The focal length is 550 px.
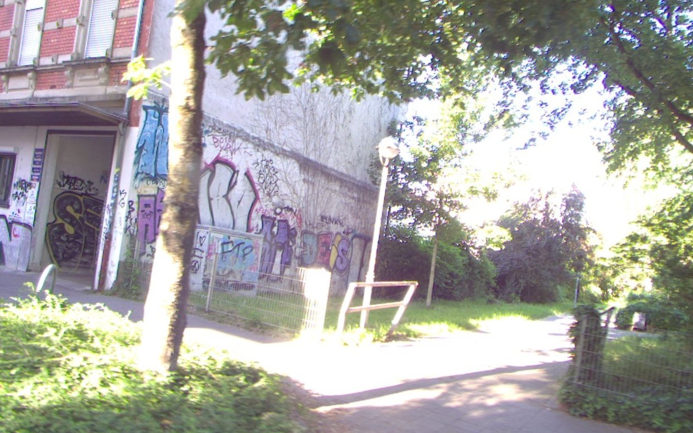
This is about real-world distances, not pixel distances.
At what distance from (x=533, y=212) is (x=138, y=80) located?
31.1m

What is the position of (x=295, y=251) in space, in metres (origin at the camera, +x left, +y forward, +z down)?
(1.55, 16.42, 1.03)

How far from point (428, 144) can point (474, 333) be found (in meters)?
6.97

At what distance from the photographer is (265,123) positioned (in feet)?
48.9

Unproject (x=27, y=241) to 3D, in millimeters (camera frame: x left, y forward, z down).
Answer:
(7636, 12805, 561)

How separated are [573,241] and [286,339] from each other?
1116 inches

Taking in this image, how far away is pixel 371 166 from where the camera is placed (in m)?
19.1

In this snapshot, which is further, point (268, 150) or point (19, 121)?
point (268, 150)

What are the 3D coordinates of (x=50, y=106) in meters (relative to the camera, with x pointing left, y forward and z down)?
(5.85, 10.73, -2.09)

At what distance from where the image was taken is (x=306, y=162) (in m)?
16.6

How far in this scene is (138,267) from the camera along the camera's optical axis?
11.2 metres

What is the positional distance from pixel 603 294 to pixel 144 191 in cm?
6356

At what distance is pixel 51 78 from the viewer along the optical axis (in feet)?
43.2

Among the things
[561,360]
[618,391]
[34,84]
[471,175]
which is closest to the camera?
[618,391]

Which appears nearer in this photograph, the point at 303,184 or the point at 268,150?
the point at 268,150

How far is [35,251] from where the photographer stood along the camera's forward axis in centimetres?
1276

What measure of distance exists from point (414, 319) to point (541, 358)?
3.21m

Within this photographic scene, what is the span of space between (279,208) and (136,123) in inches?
202

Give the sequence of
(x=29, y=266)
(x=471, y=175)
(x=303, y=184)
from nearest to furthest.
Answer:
1. (x=29, y=266)
2. (x=303, y=184)
3. (x=471, y=175)

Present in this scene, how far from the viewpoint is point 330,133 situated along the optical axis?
17.7 metres

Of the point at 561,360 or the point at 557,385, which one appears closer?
the point at 557,385

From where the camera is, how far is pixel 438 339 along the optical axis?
38.3ft

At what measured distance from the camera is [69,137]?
1314 cm
